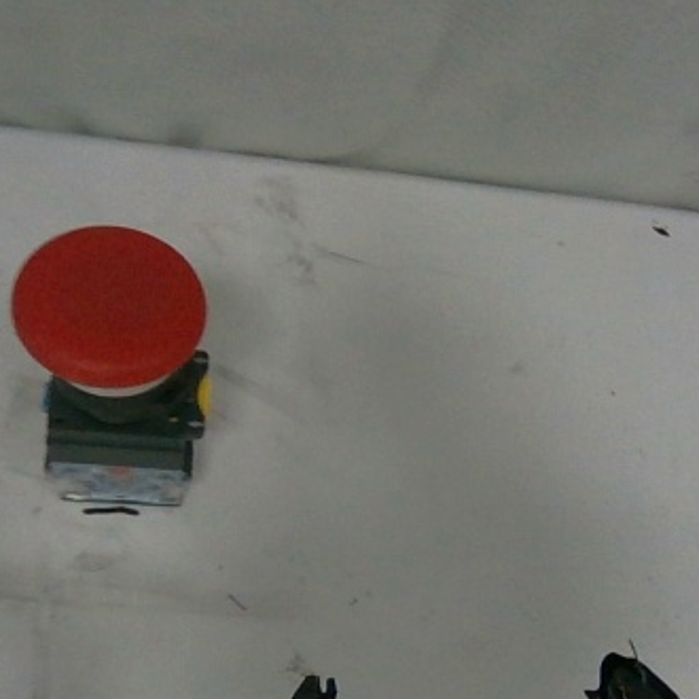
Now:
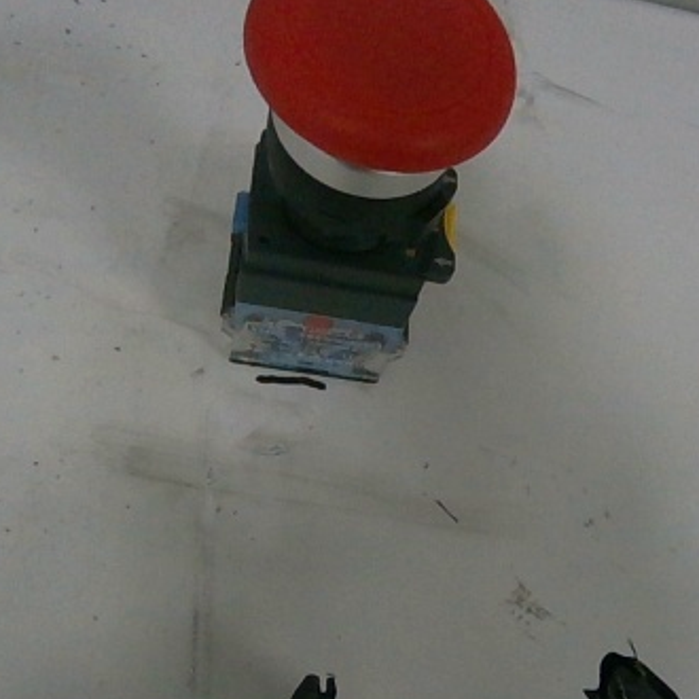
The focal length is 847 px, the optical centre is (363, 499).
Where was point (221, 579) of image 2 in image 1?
[54, 670]
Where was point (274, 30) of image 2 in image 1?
[27, 298]
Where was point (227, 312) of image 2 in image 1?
[48, 467]
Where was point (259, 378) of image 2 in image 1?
[85, 510]
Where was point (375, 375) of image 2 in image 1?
[178, 500]
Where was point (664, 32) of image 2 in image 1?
[421, 200]
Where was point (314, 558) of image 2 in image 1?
[129, 648]
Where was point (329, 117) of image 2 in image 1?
[66, 355]
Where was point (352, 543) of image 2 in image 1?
[160, 634]
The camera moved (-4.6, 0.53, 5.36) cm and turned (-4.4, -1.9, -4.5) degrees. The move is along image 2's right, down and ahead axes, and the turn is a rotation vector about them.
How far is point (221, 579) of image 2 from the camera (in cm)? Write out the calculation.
Match in image 1: (54, 670)
Lens distortion: small
With the camera's turn undone = (54, 670) rotated by (4.4, 1.9, 4.5) degrees = (79, 579)
Parallax in x = 79 − 221 = -142 px
Pixels from centre = 79 − 363 = -284 px
Depth = (focal length × move right − pixels from centre × move ahead) ÷ parallax = (847 × (-4.6) − (-284) × 5.36) ÷ (-142) = (-3896.2 − (-1522.24)) ÷ (-142) = -2373.96 ÷ (-142) = 16.7 cm
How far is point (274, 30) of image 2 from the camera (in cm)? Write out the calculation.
Match in image 1: (27, 298)
Lens distortion: small
With the camera's turn undone = (27, 298) rotated by (4.4, 1.9, 4.5) degrees = (71, 206)
Parallax in x = 71 − 274 = -203 px
Pixels from centre = 71 − 363 = -292 px
Depth = (focal length × move right − pixels from centre × move ahead) ÷ parallax = (847 × (-4.6) − (-292) × 5.36) ÷ (-203) = (-3896.2 − (-1565.12)) ÷ (-203) = -2331.08 ÷ (-203) = 11.5 cm
